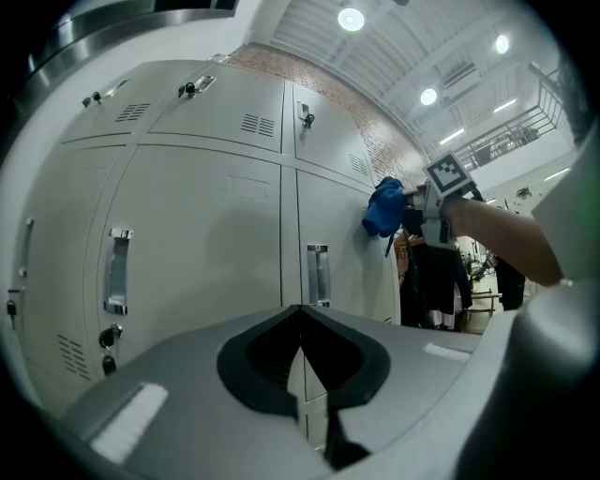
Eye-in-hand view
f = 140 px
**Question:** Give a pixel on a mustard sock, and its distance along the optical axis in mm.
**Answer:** I don't see the mustard sock anywhere in the frame.

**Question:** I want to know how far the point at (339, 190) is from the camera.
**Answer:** Seen from the camera, the point at (339, 190) lies at a depth of 302 mm.

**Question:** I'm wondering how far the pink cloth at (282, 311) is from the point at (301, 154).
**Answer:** I can't see the pink cloth here.

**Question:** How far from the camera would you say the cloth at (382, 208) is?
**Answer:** From the viewpoint of this photo, the cloth at (382, 208) is 258 mm away.

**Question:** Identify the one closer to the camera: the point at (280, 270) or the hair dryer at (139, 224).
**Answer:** I can't find the hair dryer in this picture.

